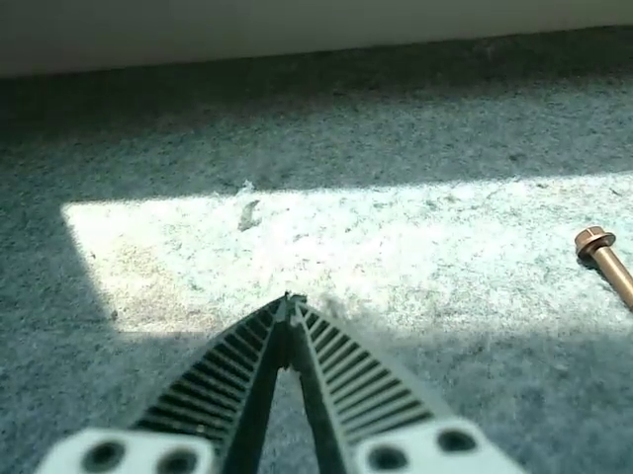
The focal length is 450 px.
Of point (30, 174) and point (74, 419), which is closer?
point (74, 419)

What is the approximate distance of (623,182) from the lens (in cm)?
28.0

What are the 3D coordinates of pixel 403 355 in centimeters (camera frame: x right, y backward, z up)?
(4.2, -21.9, -5.8)

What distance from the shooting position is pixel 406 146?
325mm

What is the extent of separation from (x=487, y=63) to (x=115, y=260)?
336mm

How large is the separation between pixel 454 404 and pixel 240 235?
15.7 cm

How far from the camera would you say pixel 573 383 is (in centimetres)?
20.2

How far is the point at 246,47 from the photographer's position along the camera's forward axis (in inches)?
17.11

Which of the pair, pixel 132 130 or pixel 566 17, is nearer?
pixel 132 130

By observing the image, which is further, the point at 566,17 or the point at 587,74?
the point at 566,17

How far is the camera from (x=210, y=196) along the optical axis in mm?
311

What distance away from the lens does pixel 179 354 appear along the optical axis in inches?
9.15

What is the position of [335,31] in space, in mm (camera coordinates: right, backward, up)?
(18, -419, 193)

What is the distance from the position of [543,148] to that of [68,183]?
0.345m

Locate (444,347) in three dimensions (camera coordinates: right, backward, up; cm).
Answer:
(6.3, -22.0, -5.4)

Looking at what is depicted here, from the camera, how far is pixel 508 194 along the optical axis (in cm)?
28.3

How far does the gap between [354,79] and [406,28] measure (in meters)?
0.076

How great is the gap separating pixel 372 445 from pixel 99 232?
275 mm

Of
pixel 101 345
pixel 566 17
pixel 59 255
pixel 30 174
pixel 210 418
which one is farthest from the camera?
pixel 566 17

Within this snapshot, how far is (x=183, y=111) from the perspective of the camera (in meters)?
0.387

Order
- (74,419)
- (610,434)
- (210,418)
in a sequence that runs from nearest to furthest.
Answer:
(210,418), (610,434), (74,419)

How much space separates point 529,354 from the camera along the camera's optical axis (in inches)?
8.39
